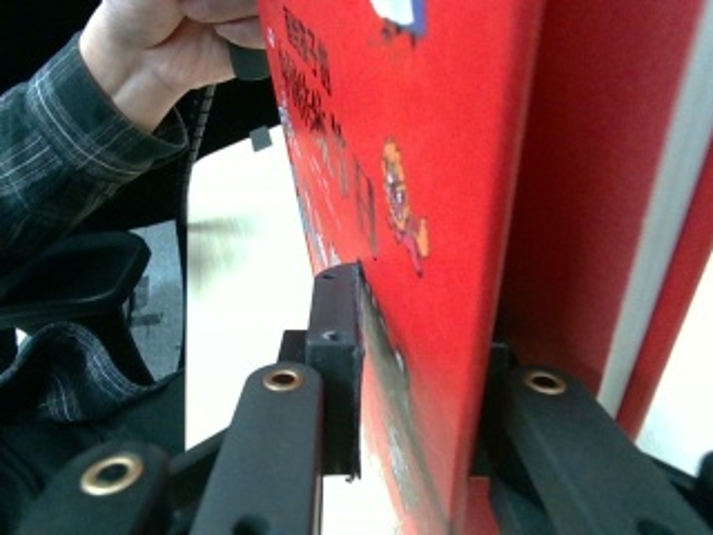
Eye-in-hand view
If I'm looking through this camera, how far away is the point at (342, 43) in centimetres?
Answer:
8.5
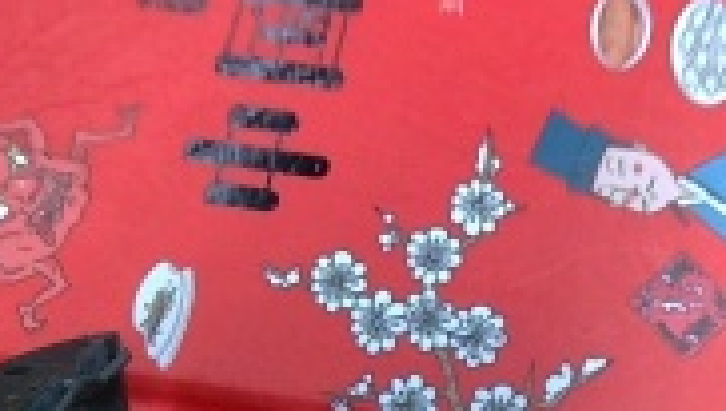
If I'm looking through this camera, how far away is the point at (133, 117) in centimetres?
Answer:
10.8
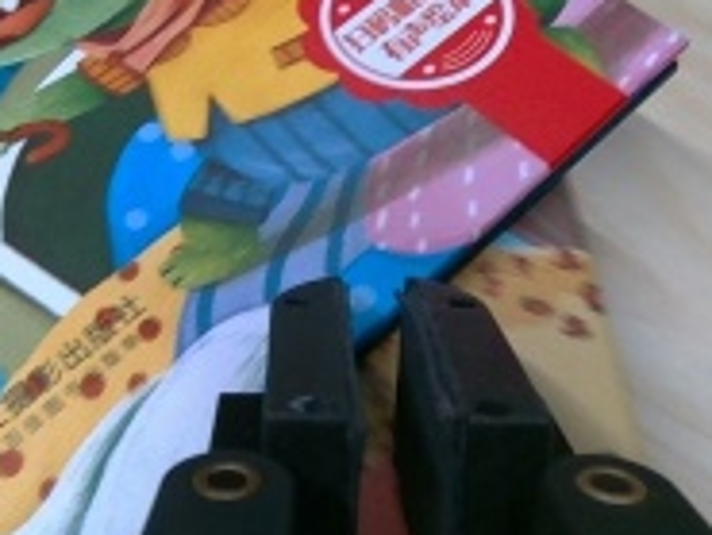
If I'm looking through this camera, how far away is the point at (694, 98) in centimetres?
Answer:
17.3
